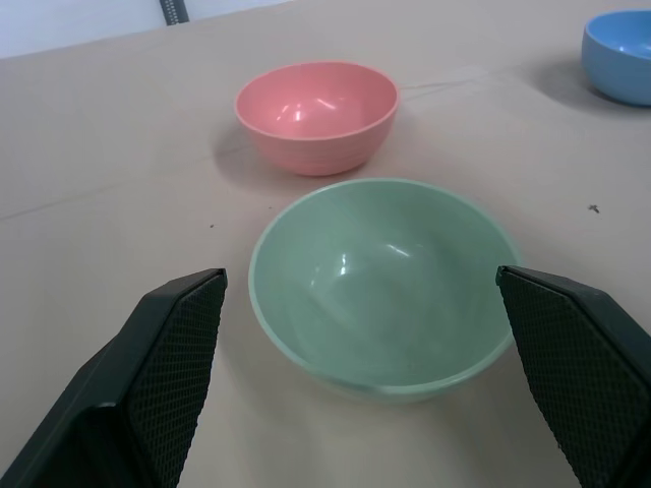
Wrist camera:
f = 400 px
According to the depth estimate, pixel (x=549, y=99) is 40.2 cm from the camera.
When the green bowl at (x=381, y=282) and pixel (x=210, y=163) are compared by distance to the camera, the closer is the green bowl at (x=381, y=282).
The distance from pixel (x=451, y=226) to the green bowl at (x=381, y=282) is 5.2 cm.
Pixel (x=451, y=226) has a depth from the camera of 23.0 cm.
